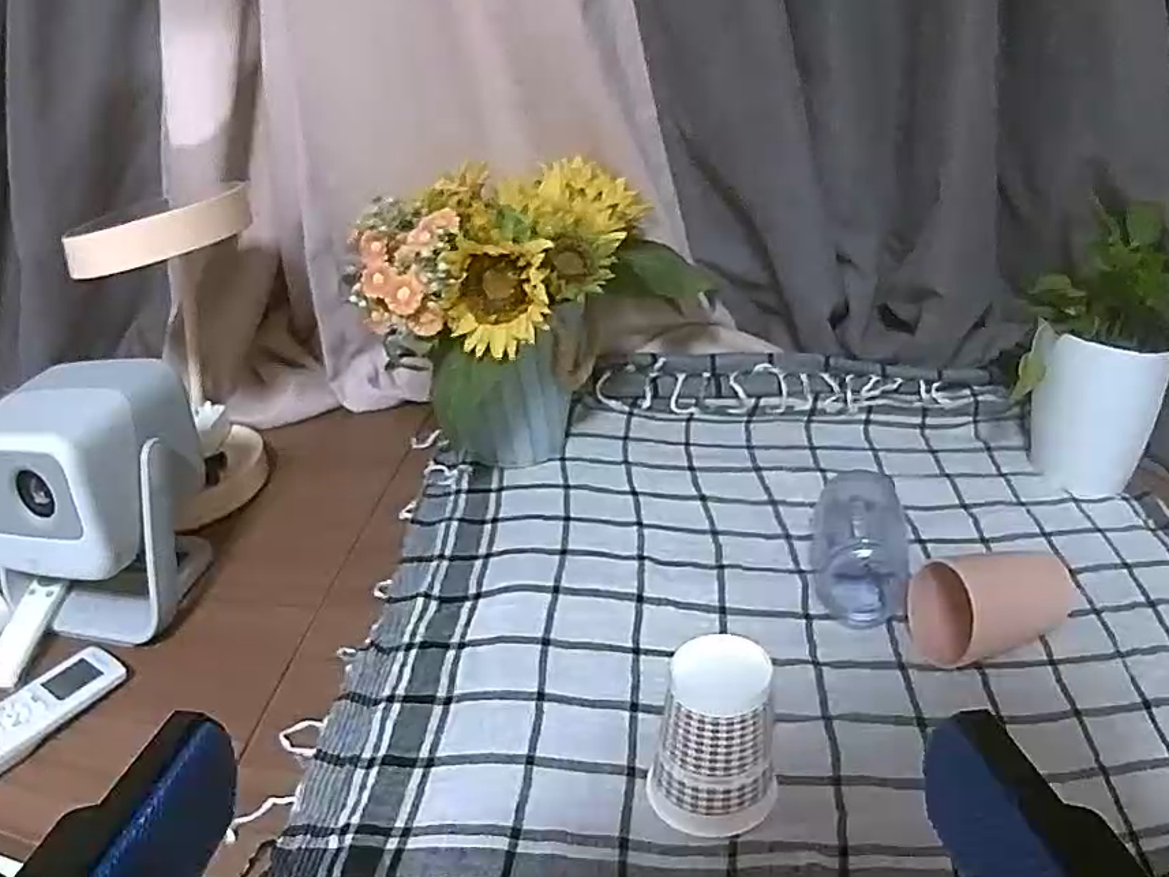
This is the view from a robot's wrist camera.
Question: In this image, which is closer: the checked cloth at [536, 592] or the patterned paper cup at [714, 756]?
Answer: The patterned paper cup

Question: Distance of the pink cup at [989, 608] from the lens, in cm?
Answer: About 48.0 cm

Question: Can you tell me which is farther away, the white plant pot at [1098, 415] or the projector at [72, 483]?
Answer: The white plant pot

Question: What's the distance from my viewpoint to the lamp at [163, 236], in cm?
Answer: About 59.6 cm

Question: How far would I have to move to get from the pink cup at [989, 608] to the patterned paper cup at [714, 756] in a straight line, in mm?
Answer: About 217 mm

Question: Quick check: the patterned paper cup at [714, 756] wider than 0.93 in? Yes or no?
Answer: Yes

